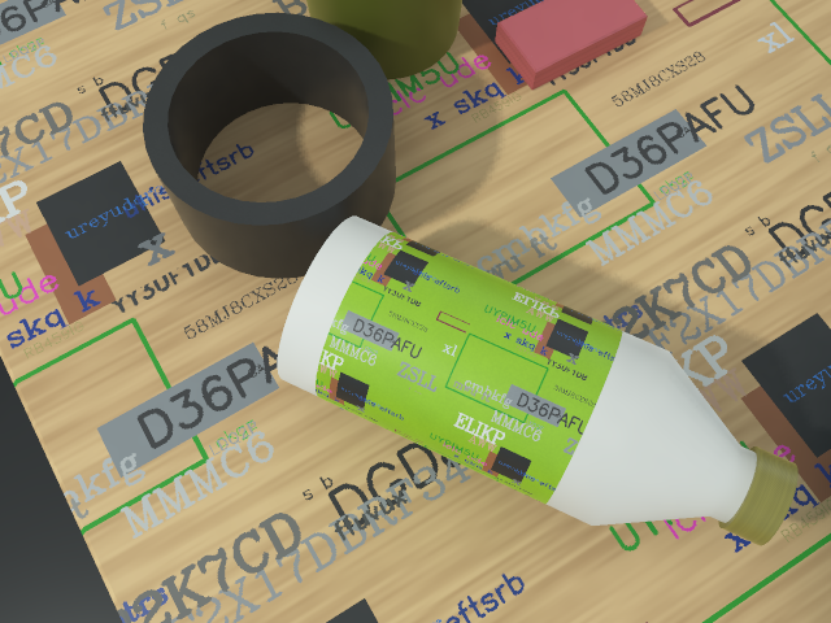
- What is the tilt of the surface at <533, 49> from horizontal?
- approximately 0°
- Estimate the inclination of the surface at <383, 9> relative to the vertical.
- approximately 2°
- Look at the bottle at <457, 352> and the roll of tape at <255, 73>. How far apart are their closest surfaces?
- approximately 0.006 meters
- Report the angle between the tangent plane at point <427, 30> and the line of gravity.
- approximately 3°
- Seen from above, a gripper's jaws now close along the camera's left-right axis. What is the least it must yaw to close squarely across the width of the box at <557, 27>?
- approximately 60°
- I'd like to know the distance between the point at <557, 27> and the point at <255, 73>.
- approximately 0.134 meters
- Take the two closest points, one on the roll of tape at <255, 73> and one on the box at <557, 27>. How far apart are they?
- approximately 0.068 meters
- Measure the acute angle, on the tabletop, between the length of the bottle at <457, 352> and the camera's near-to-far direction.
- approximately 64°
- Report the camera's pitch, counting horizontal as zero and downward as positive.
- approximately 69°
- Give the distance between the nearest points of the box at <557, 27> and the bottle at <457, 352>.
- approximately 0.108 meters
